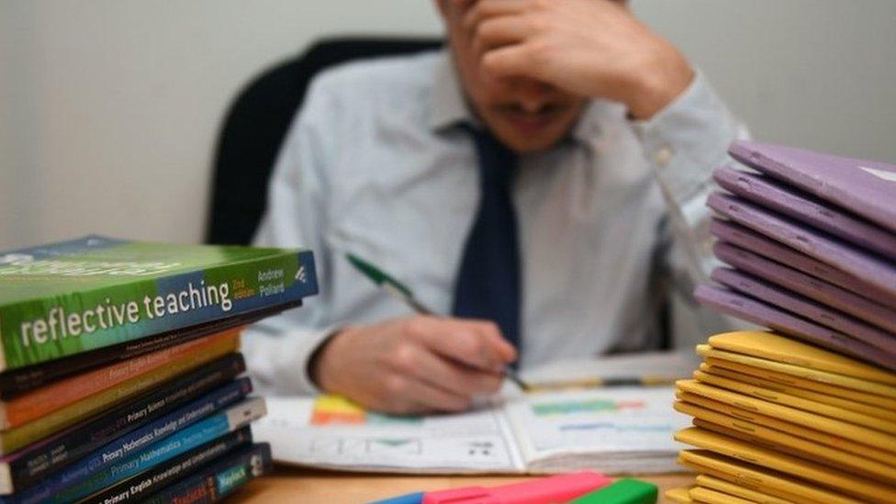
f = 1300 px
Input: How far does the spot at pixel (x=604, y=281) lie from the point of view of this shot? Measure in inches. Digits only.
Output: 57.5
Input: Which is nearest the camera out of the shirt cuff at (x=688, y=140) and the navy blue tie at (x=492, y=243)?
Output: shirt cuff
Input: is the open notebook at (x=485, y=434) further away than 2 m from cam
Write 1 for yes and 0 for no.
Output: 0
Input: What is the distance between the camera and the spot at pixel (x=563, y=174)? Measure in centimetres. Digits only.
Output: 146.8
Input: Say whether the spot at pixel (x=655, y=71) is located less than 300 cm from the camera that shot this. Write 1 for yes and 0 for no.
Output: 1
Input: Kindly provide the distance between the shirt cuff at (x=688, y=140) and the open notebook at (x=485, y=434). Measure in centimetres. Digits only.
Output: 33.6
